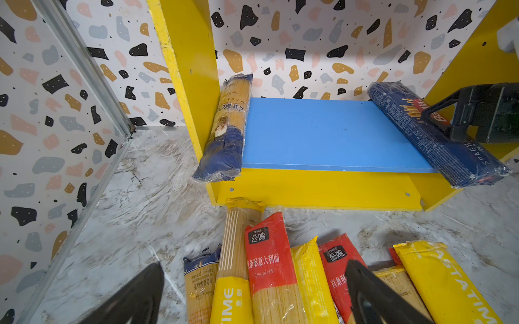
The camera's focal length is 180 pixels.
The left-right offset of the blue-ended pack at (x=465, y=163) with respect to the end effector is 0.327 meters to the right.
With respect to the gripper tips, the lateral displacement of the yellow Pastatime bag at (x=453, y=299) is 0.303 meters to the right.
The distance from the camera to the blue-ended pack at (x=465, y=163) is 0.281 meters.
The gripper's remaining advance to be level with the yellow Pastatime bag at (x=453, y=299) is 0.100 meters.
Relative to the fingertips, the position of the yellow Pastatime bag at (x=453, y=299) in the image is lower.
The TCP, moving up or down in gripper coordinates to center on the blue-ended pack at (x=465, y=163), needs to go 0.029 meters down.
